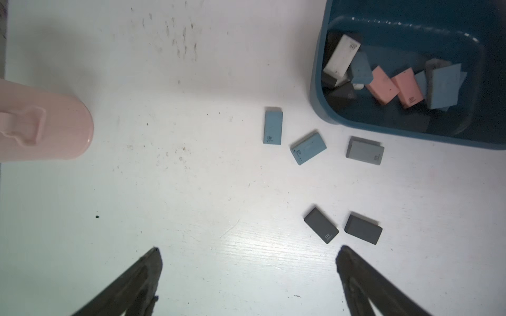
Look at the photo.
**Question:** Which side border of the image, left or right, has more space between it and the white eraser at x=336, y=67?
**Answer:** left

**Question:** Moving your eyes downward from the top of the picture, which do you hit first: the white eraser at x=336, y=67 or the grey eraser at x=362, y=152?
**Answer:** the white eraser

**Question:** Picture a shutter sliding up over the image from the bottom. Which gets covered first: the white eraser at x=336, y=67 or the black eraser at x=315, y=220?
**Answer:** the black eraser

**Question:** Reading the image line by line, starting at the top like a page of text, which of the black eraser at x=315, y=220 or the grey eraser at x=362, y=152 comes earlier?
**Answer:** the grey eraser

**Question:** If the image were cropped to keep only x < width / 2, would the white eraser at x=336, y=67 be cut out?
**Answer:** yes

